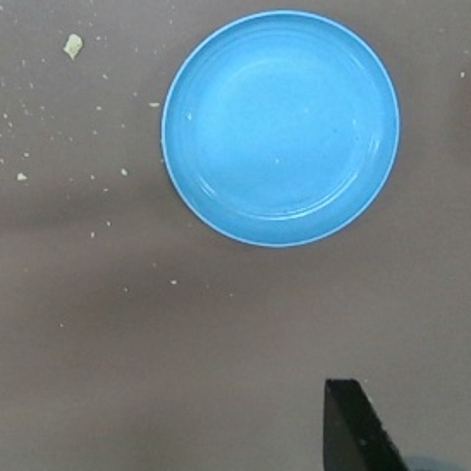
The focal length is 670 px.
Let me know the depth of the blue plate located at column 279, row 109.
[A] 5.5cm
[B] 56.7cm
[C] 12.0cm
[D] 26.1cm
B

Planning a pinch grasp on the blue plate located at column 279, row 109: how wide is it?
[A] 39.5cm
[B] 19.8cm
B

